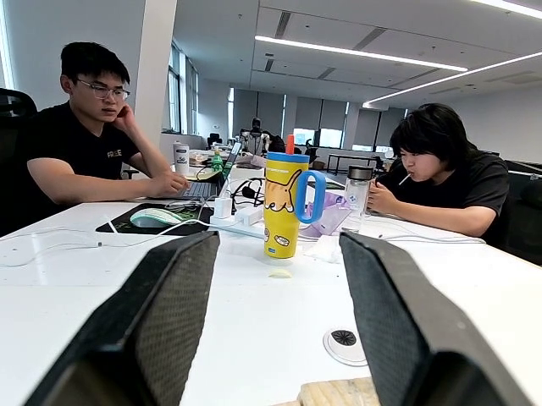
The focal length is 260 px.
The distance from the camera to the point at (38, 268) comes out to 407 mm.
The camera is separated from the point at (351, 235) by 89 mm.
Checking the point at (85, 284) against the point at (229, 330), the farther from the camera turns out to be the point at (85, 284).
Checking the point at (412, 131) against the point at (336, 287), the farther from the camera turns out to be the point at (412, 131).
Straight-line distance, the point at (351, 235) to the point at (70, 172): 1033 mm.
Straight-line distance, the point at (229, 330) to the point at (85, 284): 236 mm.
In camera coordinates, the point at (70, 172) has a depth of 836 mm.
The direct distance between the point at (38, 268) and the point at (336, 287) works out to 485 mm.
